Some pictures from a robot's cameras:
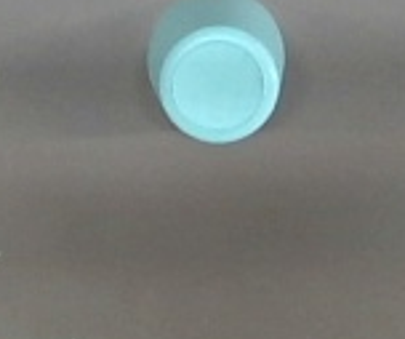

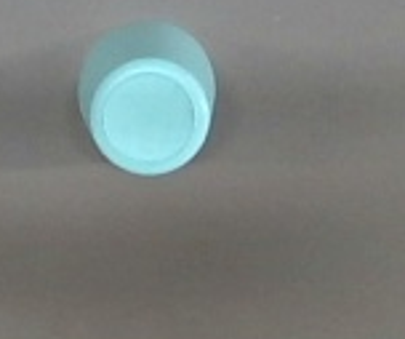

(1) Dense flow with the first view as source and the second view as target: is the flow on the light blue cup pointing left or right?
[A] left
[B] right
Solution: [A] left
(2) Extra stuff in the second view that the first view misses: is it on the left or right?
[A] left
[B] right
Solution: [B] right
